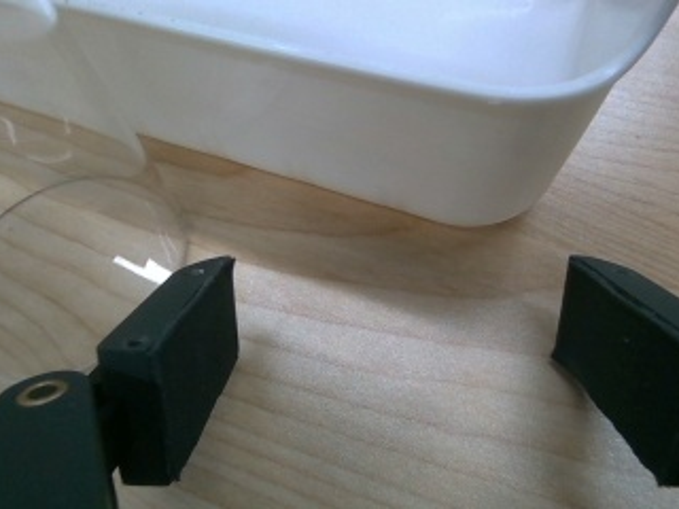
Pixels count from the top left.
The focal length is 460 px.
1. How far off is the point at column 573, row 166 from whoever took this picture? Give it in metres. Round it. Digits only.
0.13
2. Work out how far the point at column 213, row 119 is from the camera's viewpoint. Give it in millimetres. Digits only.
110
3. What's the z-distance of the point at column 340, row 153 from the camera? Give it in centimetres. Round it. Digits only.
10
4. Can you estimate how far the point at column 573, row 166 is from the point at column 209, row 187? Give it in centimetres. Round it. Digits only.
10
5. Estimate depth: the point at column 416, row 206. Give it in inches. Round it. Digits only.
4
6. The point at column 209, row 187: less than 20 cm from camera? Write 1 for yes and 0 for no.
1
